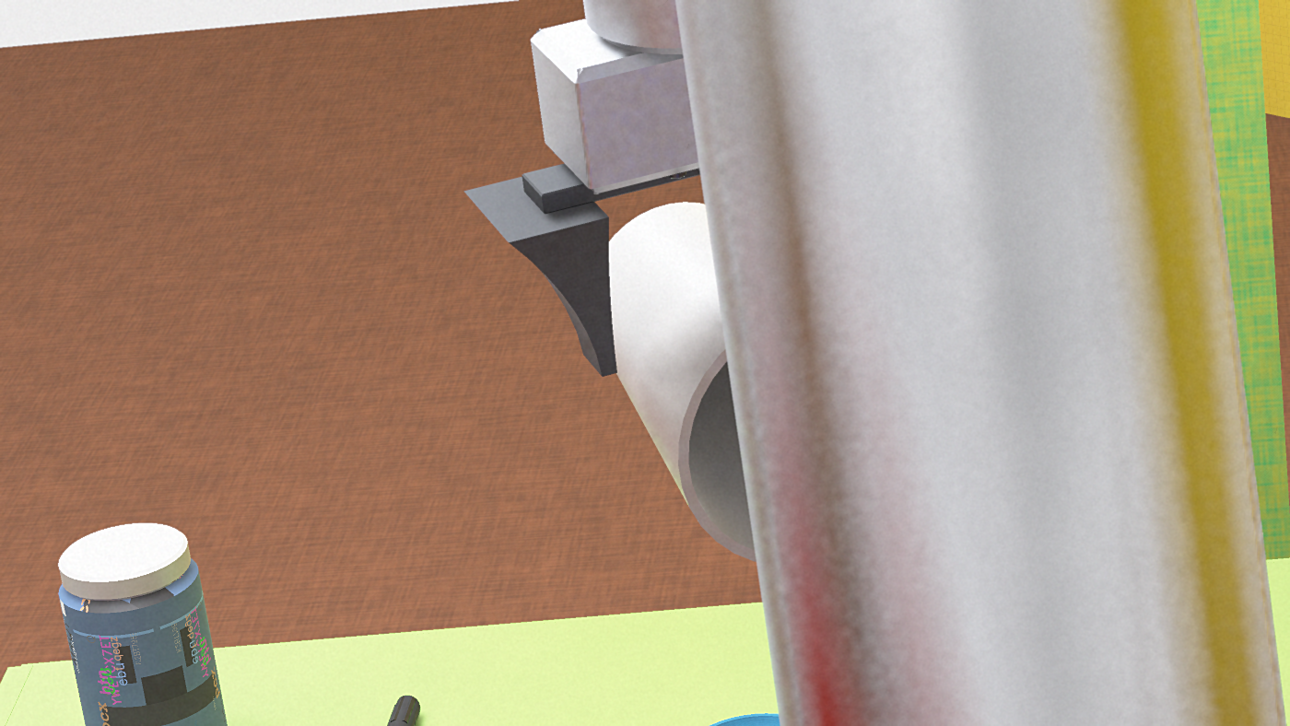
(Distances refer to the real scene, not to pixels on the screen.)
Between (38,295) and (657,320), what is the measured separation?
328.9cm

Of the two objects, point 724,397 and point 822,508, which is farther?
point 724,397

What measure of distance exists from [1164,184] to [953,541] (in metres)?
0.062

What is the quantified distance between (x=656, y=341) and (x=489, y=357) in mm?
2872

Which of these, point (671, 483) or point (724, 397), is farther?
point (671, 483)

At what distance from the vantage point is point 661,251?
104.3 centimetres

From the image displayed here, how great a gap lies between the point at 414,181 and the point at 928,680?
12.826ft

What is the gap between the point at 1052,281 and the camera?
53.7cm

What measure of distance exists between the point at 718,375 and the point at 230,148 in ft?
11.844

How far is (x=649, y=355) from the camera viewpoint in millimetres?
1012

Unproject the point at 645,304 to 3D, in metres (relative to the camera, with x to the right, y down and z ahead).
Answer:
(0.000, -0.016, 1.027)

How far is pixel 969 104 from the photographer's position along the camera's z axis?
0.533 meters

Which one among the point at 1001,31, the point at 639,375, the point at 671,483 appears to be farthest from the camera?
the point at 671,483

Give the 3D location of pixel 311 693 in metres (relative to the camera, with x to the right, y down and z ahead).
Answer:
(-0.204, 0.202, 2.236)

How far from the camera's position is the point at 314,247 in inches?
167.81

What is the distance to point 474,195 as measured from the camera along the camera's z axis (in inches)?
39.65

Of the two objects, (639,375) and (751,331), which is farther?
(639,375)

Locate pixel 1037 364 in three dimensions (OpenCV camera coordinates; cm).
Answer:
(5.8, 0.0, 53.9)

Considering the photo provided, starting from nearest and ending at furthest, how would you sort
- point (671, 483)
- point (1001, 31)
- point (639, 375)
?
point (1001, 31), point (639, 375), point (671, 483)

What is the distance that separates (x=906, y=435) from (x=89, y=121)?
14.318 feet

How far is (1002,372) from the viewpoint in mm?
539

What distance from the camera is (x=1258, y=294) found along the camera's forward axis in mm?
2599

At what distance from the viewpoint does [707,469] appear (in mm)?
1036
